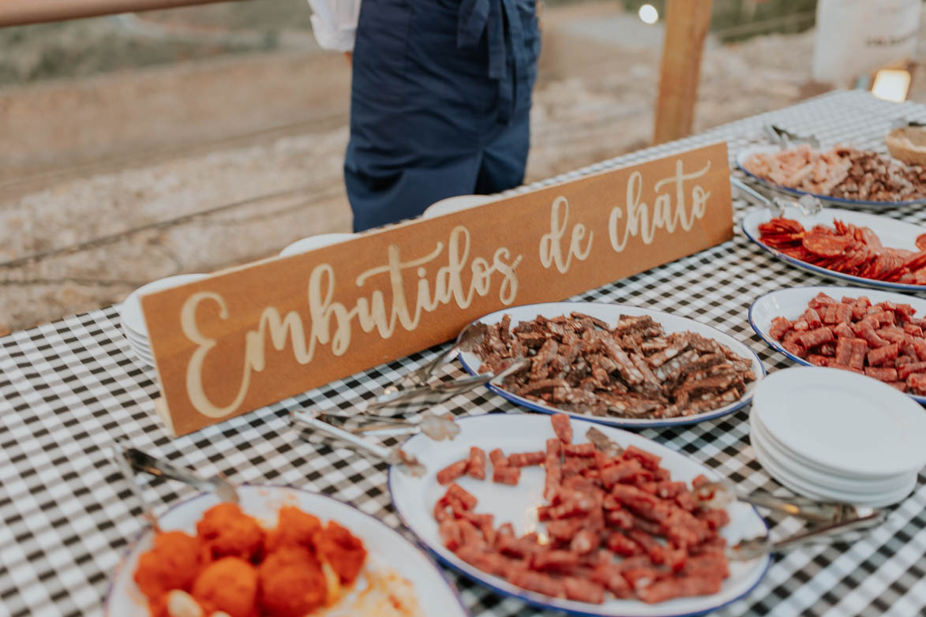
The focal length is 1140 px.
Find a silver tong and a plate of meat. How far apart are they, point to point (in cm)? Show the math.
Silver tong: at (776, 503), depth ~ 107.5 cm
Plate of meat: at (615, 364), depth ~ 124.3 cm
Offset in the image plane ~ 17.9 cm
Depth offset = 124.3 - 107.5 = 16.8 cm
Distance = sqrt(offset in the image plane**2 + depth offset**2) = sqrt(17.9**2 + 16.8**2) = 24.5 cm
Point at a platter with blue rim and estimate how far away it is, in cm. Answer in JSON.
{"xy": [611, 319], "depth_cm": 137.4}
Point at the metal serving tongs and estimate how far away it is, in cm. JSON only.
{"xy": [439, 390], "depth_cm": 121.3}
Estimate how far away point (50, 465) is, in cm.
113.5
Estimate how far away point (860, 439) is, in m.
1.104
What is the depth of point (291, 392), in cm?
123.5
